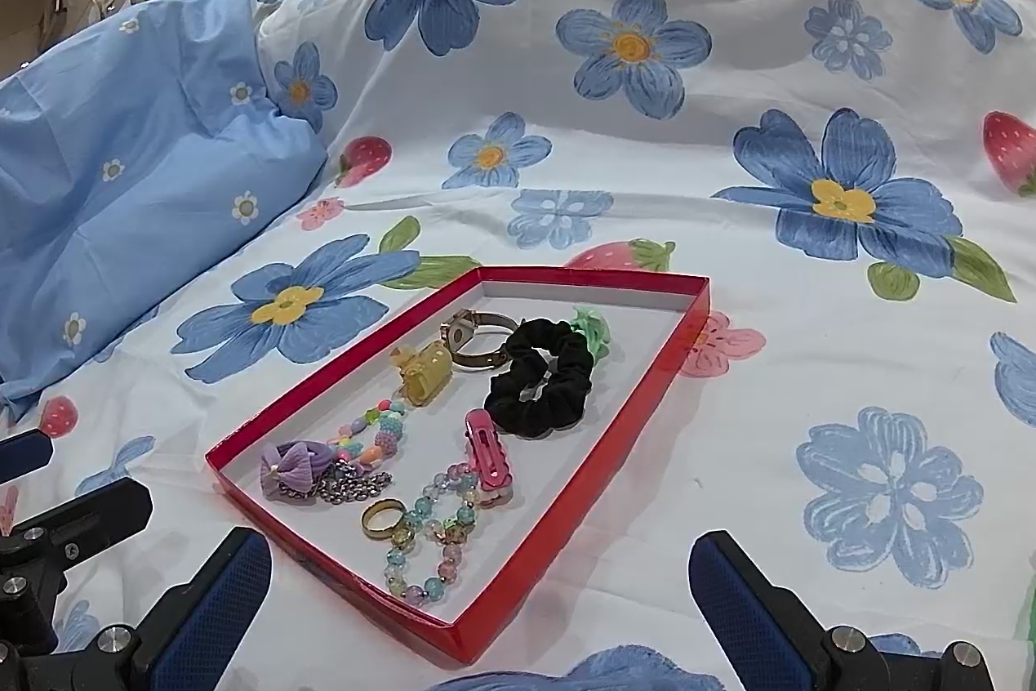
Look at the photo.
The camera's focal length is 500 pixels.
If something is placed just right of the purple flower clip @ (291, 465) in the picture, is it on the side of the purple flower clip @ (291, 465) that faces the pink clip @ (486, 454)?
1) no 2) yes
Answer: 2) yes
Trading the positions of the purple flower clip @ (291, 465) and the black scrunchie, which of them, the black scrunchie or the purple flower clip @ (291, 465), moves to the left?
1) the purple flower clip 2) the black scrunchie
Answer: 2) the black scrunchie
